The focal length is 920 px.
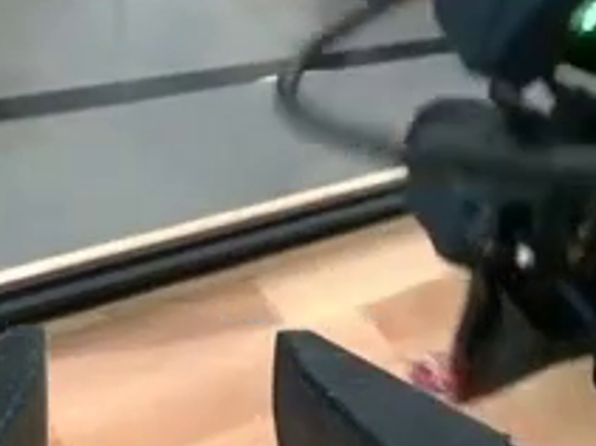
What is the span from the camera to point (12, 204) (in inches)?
67.69

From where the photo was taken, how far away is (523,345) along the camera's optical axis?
406 millimetres

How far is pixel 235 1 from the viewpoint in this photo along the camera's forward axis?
2613mm

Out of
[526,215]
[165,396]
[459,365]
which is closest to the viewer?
[526,215]

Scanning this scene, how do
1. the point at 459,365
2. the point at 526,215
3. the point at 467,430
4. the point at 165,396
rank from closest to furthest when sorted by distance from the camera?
1. the point at 467,430
2. the point at 526,215
3. the point at 459,365
4. the point at 165,396

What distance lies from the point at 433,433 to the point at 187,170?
1927 millimetres

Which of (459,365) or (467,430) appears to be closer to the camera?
(467,430)

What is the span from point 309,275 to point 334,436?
1.645 feet

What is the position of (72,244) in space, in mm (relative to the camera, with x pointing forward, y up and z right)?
(1697, -40, -426)

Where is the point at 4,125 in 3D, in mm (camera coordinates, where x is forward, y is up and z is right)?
(1885, 210, -624)

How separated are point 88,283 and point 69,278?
12mm

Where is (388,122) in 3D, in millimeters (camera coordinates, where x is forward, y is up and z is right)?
(2393, 251, 213)

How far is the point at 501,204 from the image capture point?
340 mm

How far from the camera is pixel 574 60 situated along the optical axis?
0.319 m

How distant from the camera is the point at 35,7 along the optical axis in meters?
2.262

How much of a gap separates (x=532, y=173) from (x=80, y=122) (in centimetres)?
174.8

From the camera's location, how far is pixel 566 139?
13.93 inches

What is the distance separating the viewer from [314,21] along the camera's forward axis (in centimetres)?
268.2

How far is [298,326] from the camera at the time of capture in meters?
0.554

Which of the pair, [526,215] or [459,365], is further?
[459,365]

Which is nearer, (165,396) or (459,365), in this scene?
(459,365)

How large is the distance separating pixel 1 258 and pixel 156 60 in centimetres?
83.8

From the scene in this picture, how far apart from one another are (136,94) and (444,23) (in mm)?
1857
